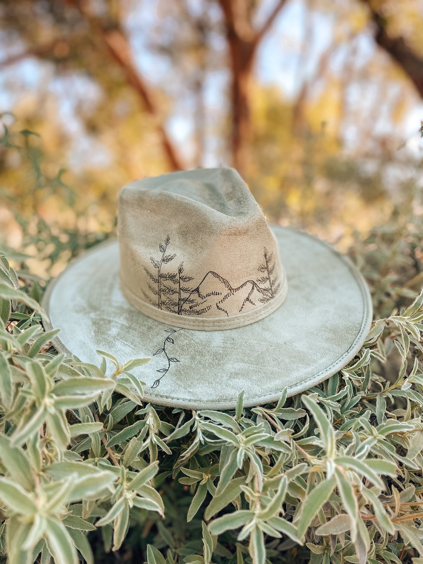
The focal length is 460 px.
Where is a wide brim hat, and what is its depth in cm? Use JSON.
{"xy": [200, 317], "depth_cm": 51.3}
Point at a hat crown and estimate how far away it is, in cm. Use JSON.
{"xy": [197, 251], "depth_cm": 49.4}
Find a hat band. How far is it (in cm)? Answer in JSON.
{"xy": [207, 321], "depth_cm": 51.0}
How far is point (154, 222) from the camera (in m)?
0.520
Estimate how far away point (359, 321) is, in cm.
53.2
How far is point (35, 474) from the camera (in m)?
0.354
